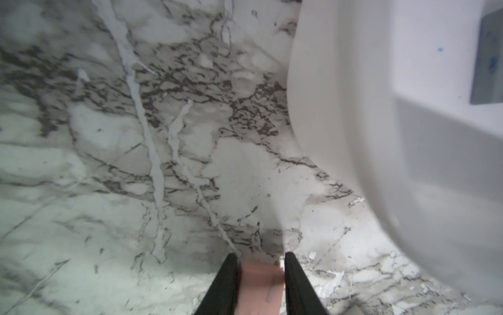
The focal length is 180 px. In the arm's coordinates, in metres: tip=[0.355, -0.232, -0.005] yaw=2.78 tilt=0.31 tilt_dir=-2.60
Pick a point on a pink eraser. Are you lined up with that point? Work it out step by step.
Pink eraser: at (255, 303)
Going straight down, the gripper lands at: (257, 259)
Offset right in the picture: about -0.006 m
Offset up in the picture: about -0.002 m
Picture right, in the arm's axes = (cos(yaw), sin(yaw)) = (cos(2.78), sin(2.78)) = (-0.935, 0.354)
Picture up, in the arm's axes = (-sin(yaw), cos(yaw)) = (-0.354, -0.935)
Move = offset right * picture right + offset up * picture up = -0.006 * (-0.935, 0.354) + (-0.002) * (-0.354, -0.935) = (0.006, 0.000) m
New position = tip + move = (0.355, -0.232) + (0.006, 0.000) = (0.361, -0.232) m
Distance to move = sqrt(0.006^2 + 0.000^2) = 0.006 m
Lined up (within 0.02 m)? 0.006 < 0.02, so yes
